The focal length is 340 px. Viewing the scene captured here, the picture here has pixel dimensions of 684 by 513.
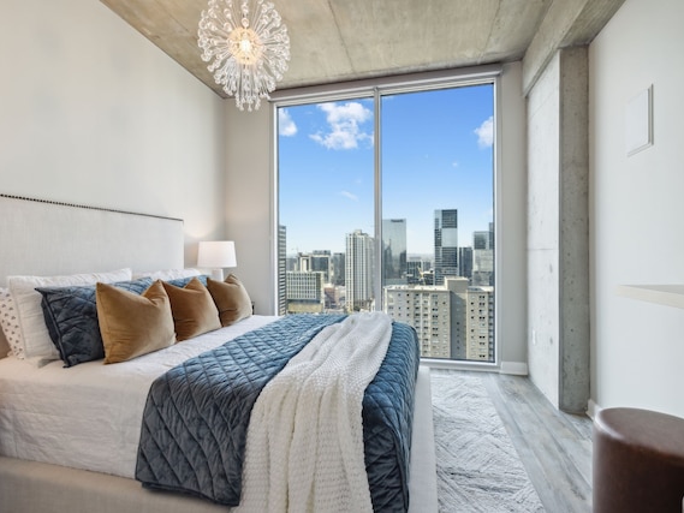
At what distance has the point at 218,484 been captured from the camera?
1223mm

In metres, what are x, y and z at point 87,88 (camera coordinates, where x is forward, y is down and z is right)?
(2.42, -1.20, -1.81)

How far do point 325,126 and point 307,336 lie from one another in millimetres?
2882

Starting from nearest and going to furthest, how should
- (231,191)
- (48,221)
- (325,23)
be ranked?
(48,221), (325,23), (231,191)

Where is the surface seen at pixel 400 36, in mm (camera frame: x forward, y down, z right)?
(3044, -1960, 524)

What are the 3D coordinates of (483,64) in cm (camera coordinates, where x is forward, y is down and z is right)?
(351, -197, 146)

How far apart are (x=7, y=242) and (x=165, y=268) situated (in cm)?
123

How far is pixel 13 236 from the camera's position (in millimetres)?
1883

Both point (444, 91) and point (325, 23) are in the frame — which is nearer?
point (325, 23)

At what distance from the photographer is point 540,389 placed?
9.72 feet

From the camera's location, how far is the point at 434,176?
376 cm

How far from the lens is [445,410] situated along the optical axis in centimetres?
260

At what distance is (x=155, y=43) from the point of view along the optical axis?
10.1ft

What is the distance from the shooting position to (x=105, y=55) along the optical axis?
257 cm

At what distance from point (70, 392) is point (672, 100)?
10.2 feet

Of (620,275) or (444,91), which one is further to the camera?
(444,91)

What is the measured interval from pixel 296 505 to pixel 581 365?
238 cm

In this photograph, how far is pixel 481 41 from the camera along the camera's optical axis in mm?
3118

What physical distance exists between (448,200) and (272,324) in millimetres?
2364

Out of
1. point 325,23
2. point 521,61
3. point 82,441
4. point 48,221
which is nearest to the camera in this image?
point 82,441

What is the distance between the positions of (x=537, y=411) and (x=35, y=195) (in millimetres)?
3728

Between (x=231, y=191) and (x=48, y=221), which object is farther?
(x=231, y=191)

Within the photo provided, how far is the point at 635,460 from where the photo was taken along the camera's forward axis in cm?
121
